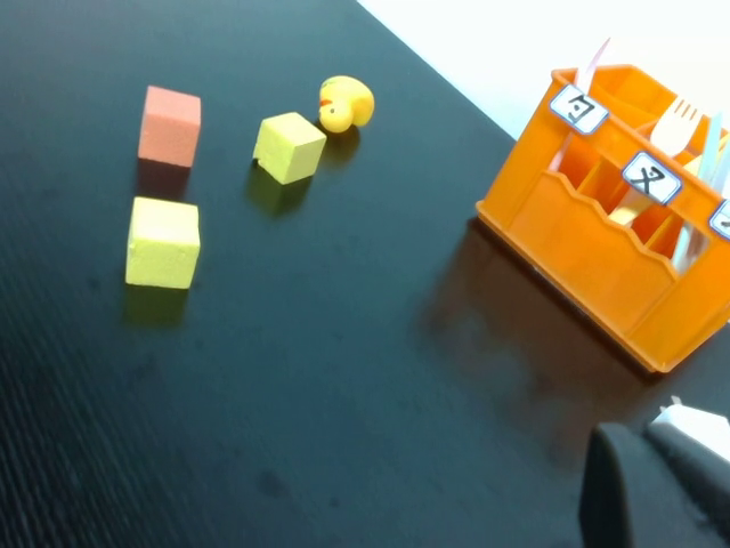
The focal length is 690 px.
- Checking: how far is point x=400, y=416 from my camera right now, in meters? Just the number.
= 0.395
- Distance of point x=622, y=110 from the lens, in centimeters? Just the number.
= 58.0
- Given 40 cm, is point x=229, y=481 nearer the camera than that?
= yes
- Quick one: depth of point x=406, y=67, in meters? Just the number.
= 0.727
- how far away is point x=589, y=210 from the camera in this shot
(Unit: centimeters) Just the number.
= 51.2
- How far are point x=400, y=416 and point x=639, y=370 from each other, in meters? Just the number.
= 0.214
